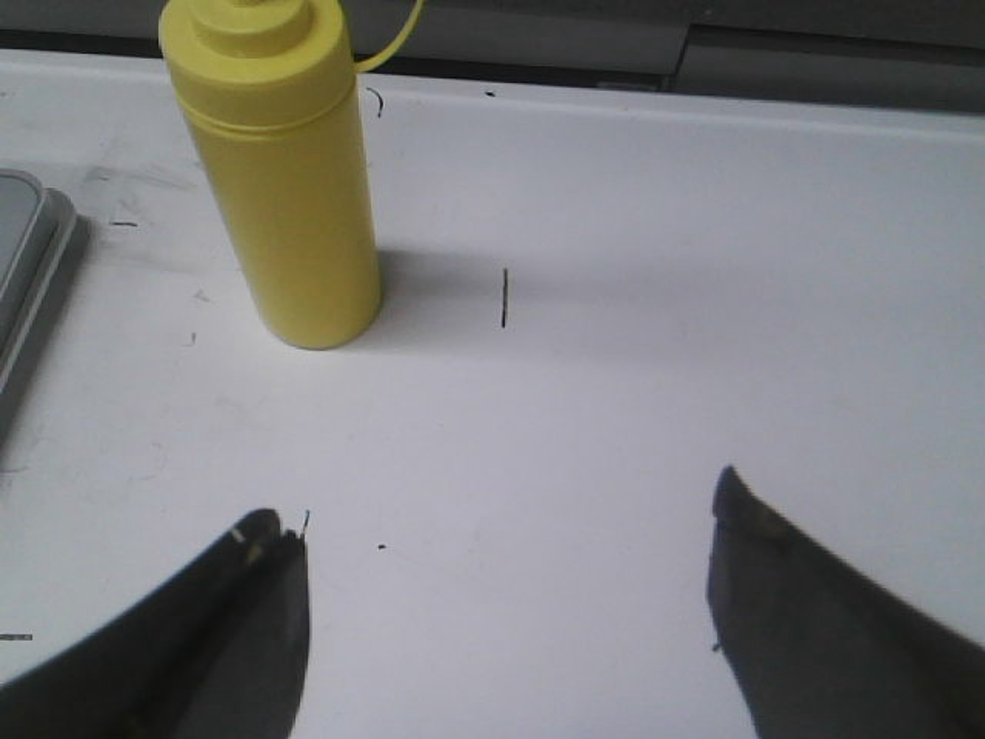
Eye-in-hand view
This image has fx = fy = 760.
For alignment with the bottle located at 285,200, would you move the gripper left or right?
left
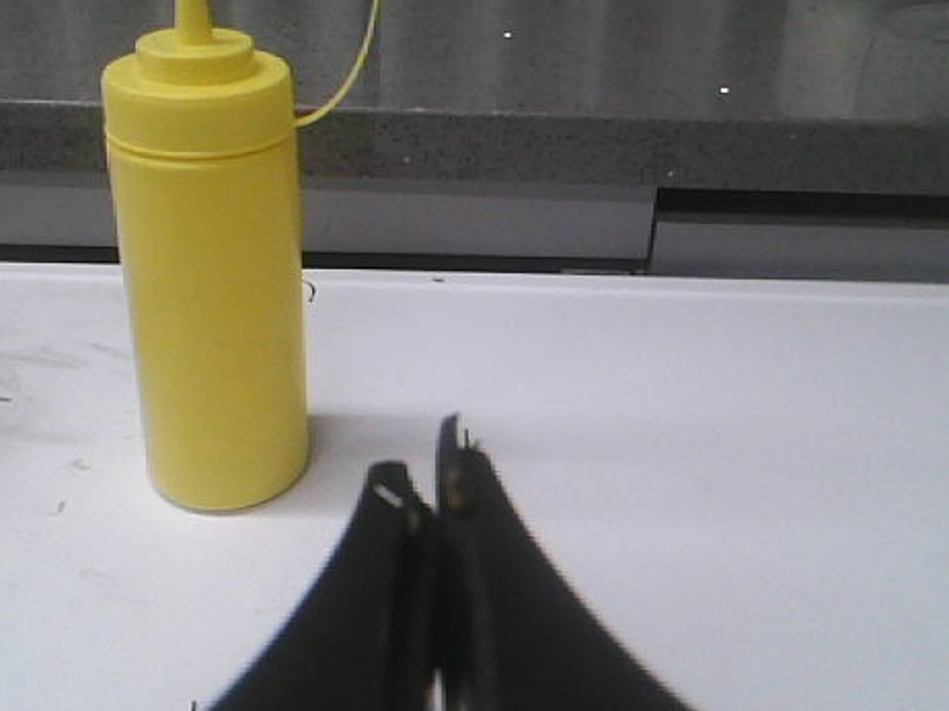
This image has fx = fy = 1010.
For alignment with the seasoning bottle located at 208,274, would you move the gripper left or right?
left
